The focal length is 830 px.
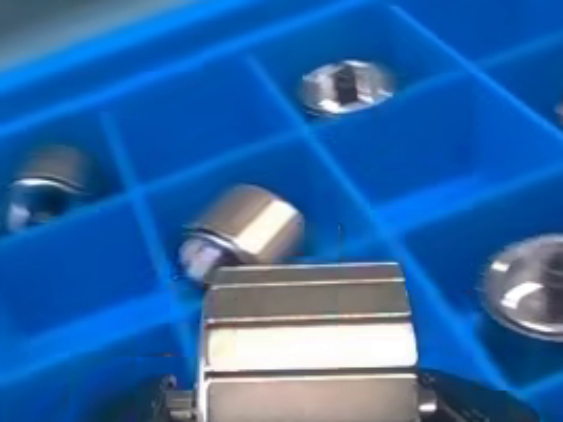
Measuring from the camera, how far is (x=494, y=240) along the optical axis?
203 mm

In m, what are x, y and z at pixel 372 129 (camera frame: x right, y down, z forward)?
(0.026, -0.023, 0.243)

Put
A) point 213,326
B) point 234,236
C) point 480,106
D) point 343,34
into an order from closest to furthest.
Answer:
point 213,326, point 234,236, point 480,106, point 343,34

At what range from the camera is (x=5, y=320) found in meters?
0.22

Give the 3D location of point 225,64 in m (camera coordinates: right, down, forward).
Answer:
(-0.019, -0.048, 0.279)

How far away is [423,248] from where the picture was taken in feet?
0.65

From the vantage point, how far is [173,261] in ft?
0.72

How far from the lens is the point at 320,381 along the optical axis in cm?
9.3

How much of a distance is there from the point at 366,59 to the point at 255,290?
0.637 feet

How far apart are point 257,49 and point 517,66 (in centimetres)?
8.3

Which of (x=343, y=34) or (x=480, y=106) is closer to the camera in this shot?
(x=480, y=106)

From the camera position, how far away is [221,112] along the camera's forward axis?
0.28 meters

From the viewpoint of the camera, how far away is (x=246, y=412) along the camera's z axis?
0.301ft

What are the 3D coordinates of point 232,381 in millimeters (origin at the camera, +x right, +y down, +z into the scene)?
(-6, 20, 93)

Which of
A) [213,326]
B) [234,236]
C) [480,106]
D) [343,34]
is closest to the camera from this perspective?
[213,326]

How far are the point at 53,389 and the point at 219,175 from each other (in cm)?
8.2

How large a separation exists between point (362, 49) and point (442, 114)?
52 millimetres

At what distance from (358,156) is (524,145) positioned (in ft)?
0.15

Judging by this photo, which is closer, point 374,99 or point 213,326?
point 213,326

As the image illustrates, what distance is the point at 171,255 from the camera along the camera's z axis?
0.22m

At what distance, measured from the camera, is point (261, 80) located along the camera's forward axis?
0.27m

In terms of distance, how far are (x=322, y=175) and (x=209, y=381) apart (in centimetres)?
14.0
